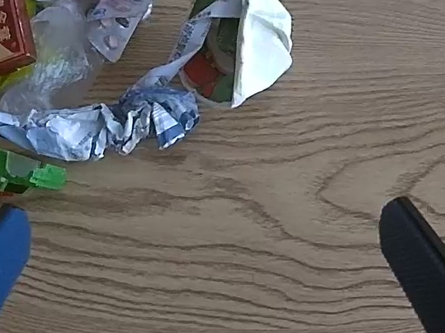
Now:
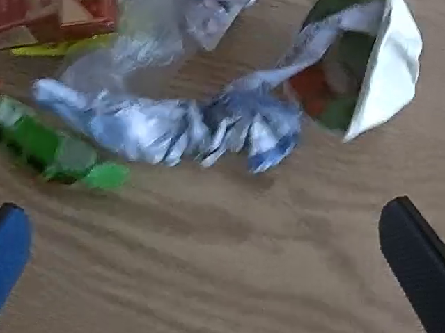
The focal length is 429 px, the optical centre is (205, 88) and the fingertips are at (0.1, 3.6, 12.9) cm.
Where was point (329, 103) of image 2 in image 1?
[218, 83]
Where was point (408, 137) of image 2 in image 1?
[296, 97]
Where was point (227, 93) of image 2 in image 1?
[132, 92]
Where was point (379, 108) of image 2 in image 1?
[258, 77]
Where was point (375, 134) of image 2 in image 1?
[262, 100]
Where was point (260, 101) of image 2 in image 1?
[157, 92]
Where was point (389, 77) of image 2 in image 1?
[261, 49]
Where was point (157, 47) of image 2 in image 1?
[68, 67]
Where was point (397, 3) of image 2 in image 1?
out of view
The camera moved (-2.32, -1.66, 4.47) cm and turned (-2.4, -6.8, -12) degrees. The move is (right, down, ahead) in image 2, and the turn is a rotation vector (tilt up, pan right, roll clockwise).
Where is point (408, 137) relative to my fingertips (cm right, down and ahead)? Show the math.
Match in image 1: (296, 97)
Lens distortion: too large to triangulate
Depth by eye ~ 21.7 cm
Right of the camera ~ 11.2 cm
Down from the camera ~ 2.7 cm
From the fingertips = (right, down, depth) - fingertips = (11.2, 2.7, 21.7) - (0.1, 3.6, 12.9) = (11.1, -0.9, 8.8) cm
Between the fingers? no
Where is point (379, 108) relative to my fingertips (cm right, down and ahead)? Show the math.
Match in image 1: (258, 77)
Lens distortion: too large to triangulate
Depth by eye ~ 18.9 cm
Right of the camera ~ 8.1 cm
Down from the camera ~ 0.9 cm
From the fingertips = (right, down, depth) - fingertips = (8.1, 0.9, 18.9) - (0.1, 3.6, 12.9) = (8.0, -2.7, 6.0) cm
Between the fingers? no
